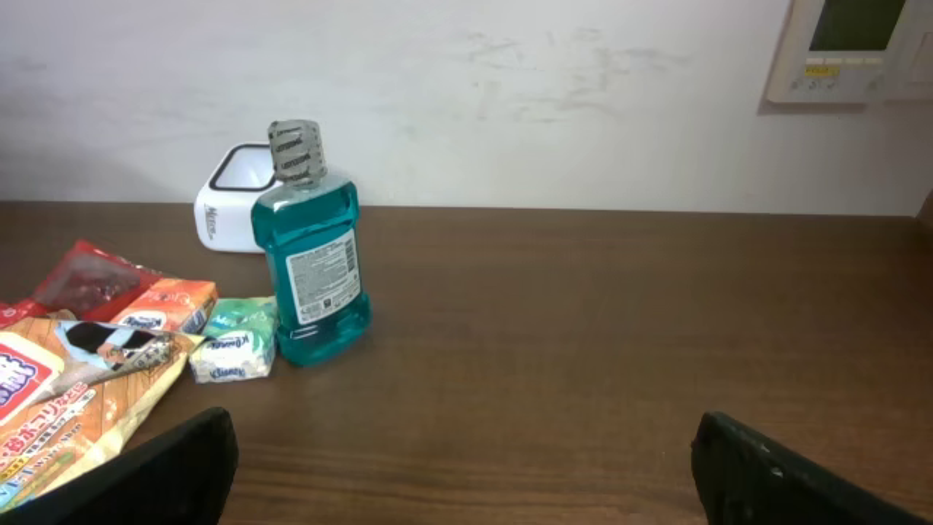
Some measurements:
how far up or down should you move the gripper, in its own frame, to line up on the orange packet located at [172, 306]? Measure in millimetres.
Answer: down: 120 millimetres
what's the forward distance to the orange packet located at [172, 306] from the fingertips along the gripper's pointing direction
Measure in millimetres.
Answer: ~255 millimetres
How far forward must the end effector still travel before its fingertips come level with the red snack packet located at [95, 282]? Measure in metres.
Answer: ~0.282 metres
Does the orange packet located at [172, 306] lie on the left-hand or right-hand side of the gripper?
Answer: left
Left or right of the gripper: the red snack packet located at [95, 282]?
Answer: left
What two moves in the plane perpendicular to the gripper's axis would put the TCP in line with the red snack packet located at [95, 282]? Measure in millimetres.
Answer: left: 315 millimetres and down: 112 millimetres
